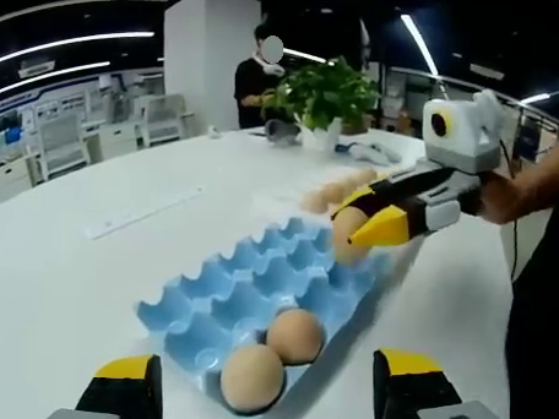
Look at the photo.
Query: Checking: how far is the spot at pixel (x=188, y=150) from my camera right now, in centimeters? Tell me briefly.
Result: 88.1 cm.
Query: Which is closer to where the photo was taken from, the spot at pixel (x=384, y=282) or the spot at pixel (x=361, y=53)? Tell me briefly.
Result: The spot at pixel (x=384, y=282), by the look of it.
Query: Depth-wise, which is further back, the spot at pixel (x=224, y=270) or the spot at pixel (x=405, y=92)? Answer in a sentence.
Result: The more distant is the spot at pixel (x=405, y=92).
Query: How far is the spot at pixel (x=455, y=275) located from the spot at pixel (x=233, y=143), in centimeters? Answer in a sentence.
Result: They're about 85.9 cm apart.
